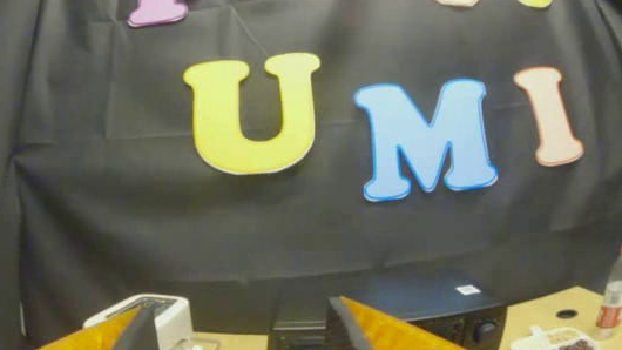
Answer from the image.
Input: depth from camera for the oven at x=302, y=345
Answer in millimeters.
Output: About 504 mm from the camera.
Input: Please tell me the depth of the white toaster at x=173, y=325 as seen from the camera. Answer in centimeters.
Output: 60.1 cm, roughly.
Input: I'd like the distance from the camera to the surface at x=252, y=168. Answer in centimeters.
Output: It's about 88.7 cm away.
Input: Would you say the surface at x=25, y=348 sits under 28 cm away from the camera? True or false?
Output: false
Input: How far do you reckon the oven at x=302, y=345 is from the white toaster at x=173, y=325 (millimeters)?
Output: 254 mm or so.
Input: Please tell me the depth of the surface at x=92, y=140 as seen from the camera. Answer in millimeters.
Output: 863 mm.
